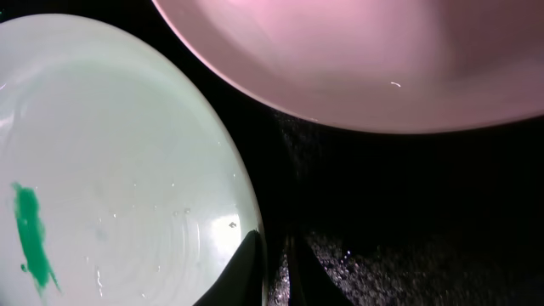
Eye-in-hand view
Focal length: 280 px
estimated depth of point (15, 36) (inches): 4.9
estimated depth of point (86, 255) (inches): 5.1
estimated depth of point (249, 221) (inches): 4.1
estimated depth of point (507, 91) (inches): 3.1
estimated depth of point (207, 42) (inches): 3.8
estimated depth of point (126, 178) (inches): 4.8
